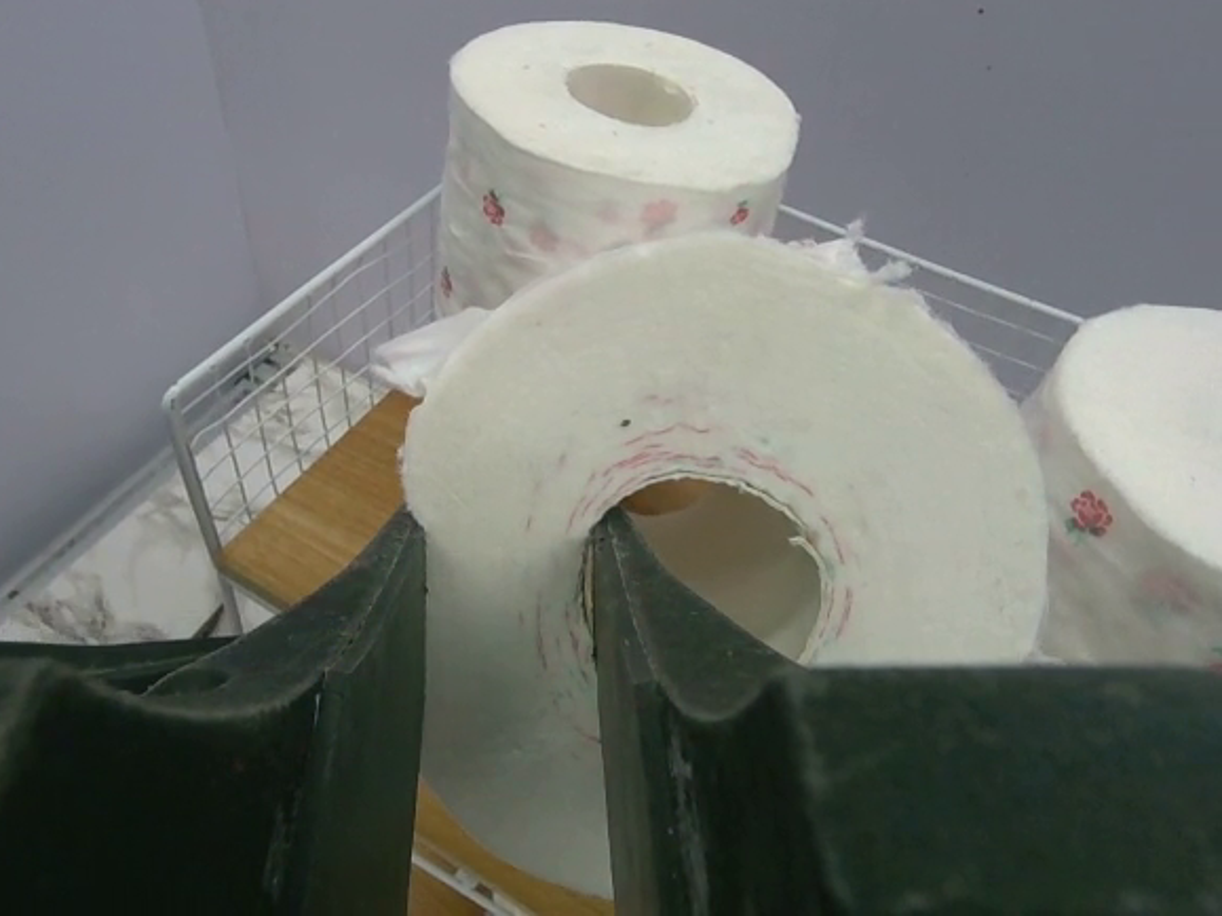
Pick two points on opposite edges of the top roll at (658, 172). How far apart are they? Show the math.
Real size ~ 9.6 cm
Edge pixels: (446, 165), (784, 177)
Apparent size = sqrt((784 - 446)**2 + (177 - 165)**2) = 338 px
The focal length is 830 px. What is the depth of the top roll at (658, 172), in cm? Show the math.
Distance from the camera = focal length * real size / apparent size = 830 * 9.6 / 338 = 23.6 cm
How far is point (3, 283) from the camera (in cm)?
61.4
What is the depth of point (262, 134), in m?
0.741
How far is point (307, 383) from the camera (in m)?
0.876
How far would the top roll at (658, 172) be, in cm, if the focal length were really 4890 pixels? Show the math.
Distance from the camera = focal length * real size / apparent size = 4890 * 9.6 / 338 = 138.9 cm
